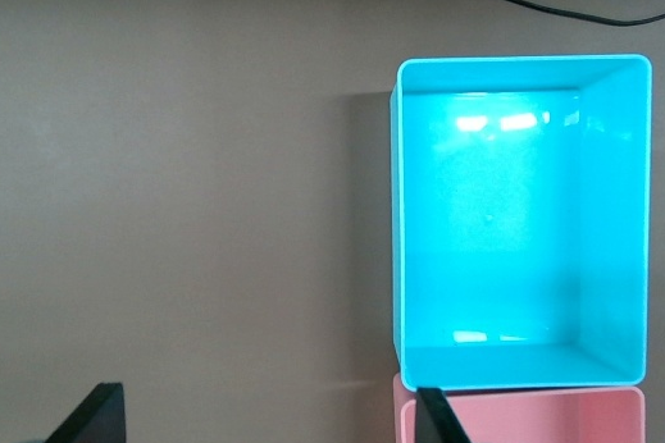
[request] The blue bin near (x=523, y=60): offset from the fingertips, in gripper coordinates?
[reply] Move the gripper 22 centimeters right, 17 centimeters up and 32 centimeters forward.
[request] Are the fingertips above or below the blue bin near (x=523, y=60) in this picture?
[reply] In the picture, the fingertips are below the blue bin near (x=523, y=60).
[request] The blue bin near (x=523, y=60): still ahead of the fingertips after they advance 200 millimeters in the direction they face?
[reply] yes
